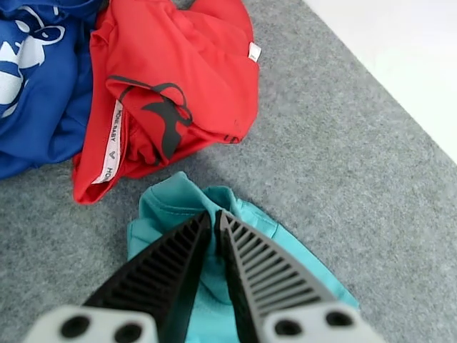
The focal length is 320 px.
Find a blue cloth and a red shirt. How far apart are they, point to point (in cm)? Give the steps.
Blue cloth: at (45, 33), depth: about 21.4 cm
Red shirt: at (176, 76), depth: about 21.3 cm
Difference in the image plane: about 9.1 cm
Depth difference = 21.4 - 21.3 = 0.1 cm
Total distance = sqrt(difference in the image plane^2 + depth difference^2) = sqrt(9.1^2 + 0.1^2) = 9.1 cm
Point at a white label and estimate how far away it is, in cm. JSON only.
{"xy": [111, 160], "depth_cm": 22.2}
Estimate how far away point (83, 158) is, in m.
0.221
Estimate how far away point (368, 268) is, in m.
0.280
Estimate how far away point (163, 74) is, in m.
0.209
